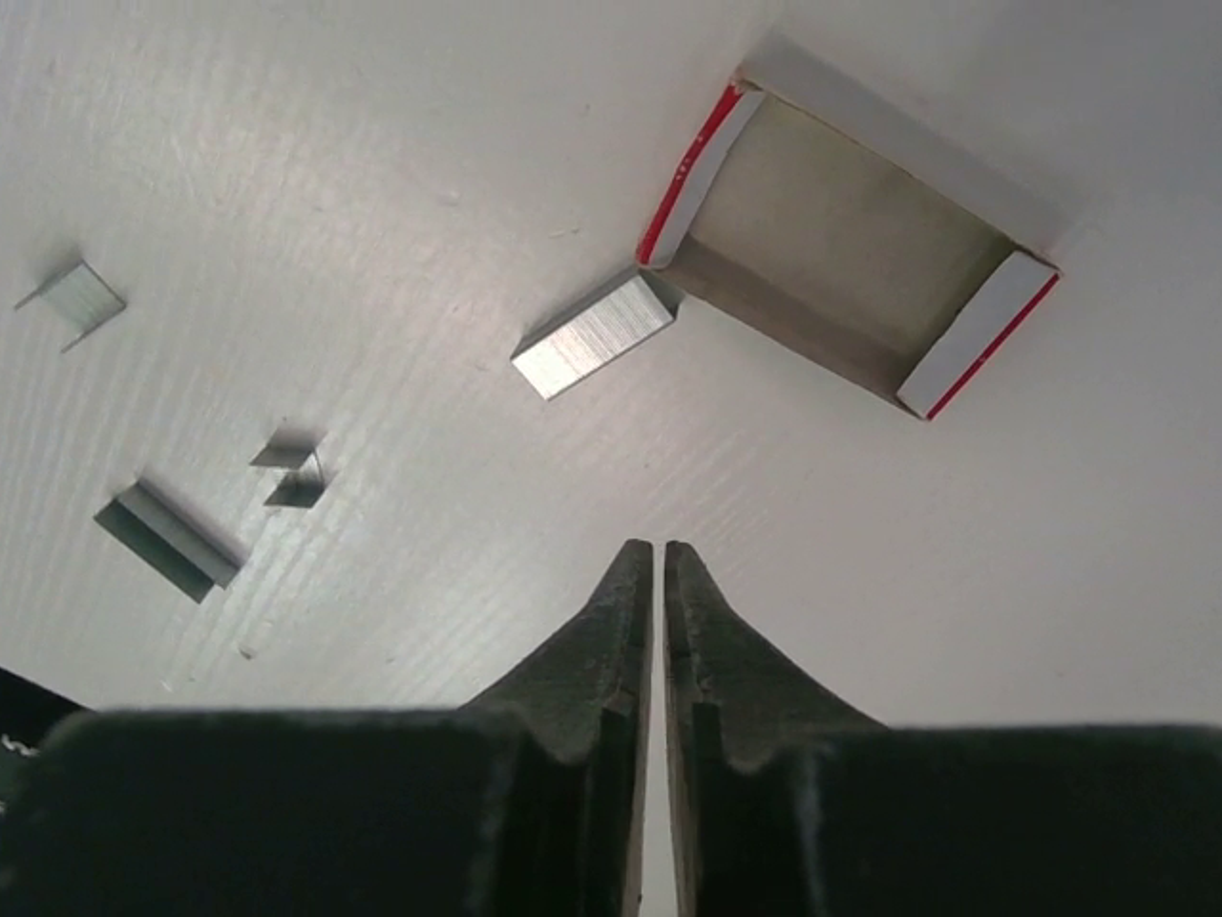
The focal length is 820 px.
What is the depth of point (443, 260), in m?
0.167
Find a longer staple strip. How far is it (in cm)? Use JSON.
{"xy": [594, 335], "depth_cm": 17.1}
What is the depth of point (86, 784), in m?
0.032
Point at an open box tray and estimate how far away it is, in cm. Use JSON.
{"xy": [852, 249], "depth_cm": 15.6}
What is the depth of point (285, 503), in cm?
20.3
